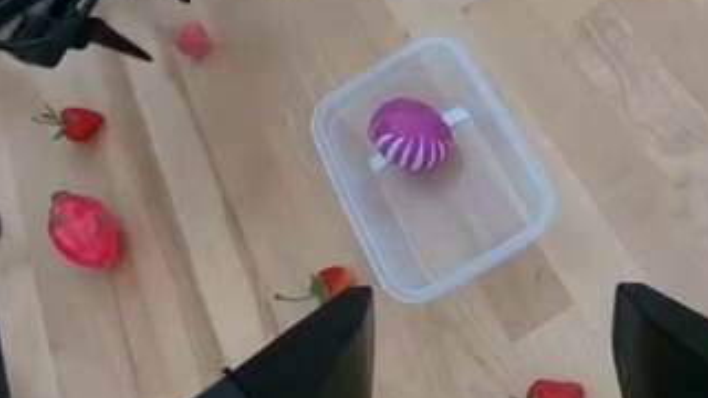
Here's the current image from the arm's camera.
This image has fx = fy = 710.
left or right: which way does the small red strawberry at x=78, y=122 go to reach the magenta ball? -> right
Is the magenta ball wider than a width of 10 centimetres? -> No.
